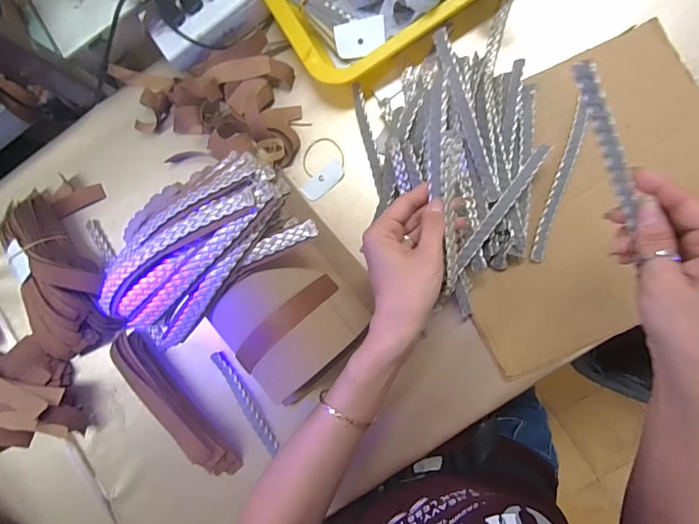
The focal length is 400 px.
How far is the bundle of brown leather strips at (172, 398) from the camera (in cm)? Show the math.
Edge pixels: (117, 335), (233, 474)
Real span ≈ 19.5 cm
Span in the image = √((233 - 117)² + (474 - 335)²) = 181 px
Distance from the camera = focal length × real span / span in the image = 400 × 19.5 / 181 = 43.1 cm
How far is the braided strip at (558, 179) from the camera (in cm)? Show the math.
Edge pixels: (584, 109), (535, 262)
Real span ≈ 15.9 cm
Span in the image = √((584 - 535)² + (262 - 109)²) = 161 px
Distance from the camera = focal length × real span / span in the image = 400 × 15.9 / 161 = 39.5 cm
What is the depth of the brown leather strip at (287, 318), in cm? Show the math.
Edge pixels: (240, 363), (330, 277)
Real span ≈ 10.7 cm
Span in the image = √((330 - 240)² + (363 - 277)²) = 124 px
Distance from the camera = focal length × real span / span in the image = 400 × 10.7 / 124 = 34.5 cm
